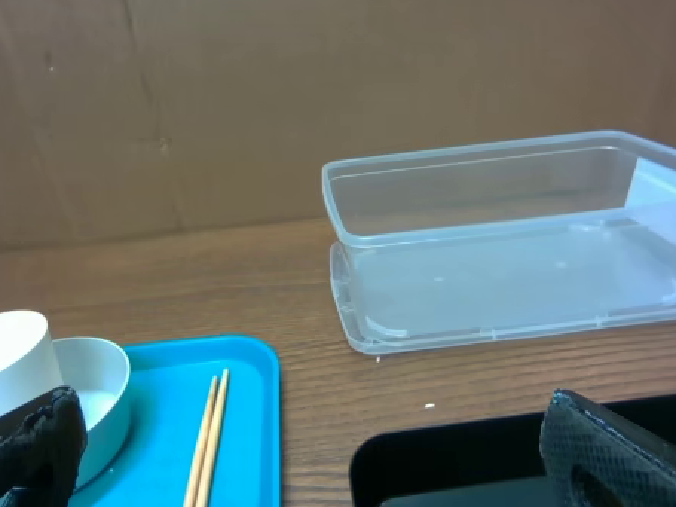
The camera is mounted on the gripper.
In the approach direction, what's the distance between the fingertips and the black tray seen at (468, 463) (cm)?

about 11.9 cm

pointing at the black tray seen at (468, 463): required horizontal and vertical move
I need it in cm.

right by 8.7 cm / down by 15.3 cm

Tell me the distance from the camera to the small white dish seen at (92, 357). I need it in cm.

about 35.8 cm

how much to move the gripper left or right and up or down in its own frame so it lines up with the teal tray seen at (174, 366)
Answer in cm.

left by 11.4 cm / down by 19.0 cm

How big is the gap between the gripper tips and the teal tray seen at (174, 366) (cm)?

about 33.0 cm

